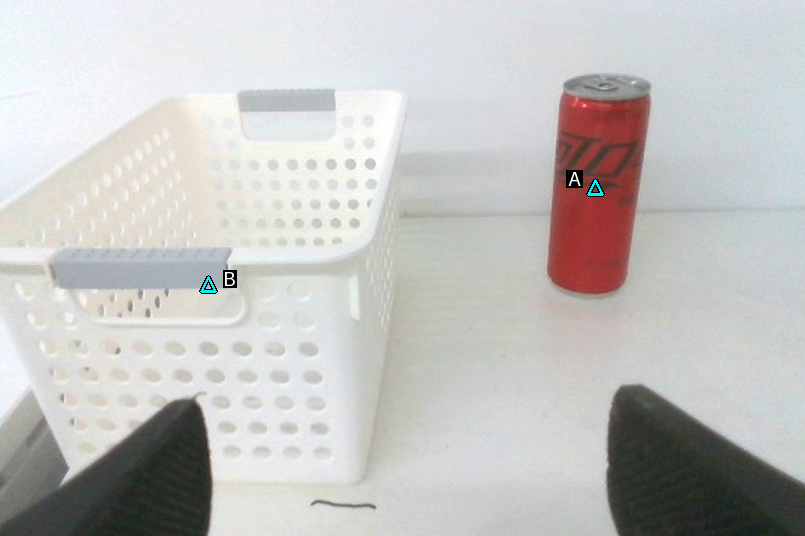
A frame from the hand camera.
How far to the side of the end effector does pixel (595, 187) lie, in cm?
right: 13.2
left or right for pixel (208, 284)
left
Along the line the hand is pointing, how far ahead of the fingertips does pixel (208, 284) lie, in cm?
13.9
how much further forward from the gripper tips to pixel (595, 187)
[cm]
32.5
